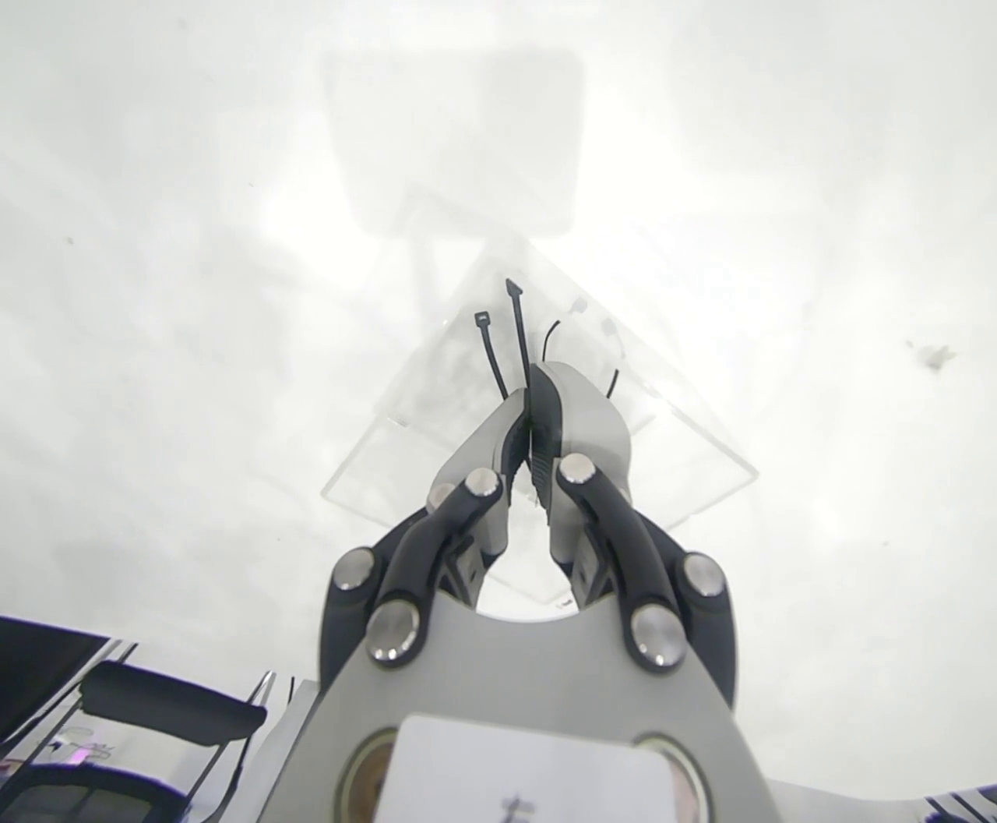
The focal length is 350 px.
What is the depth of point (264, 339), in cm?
12.8
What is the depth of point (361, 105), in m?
0.092
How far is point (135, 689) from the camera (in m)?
0.822
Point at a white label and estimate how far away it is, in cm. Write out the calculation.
Position in the image: (452, 770)
Edge pixels: (389, 768), (669, 768)
Apparent size = 669 - 389 = 280 px
True size ≈ 3.6 cm
Distance from the camera = focal length * true size / apparent size = 350 * 3.6 / 280 = 4.5 cm
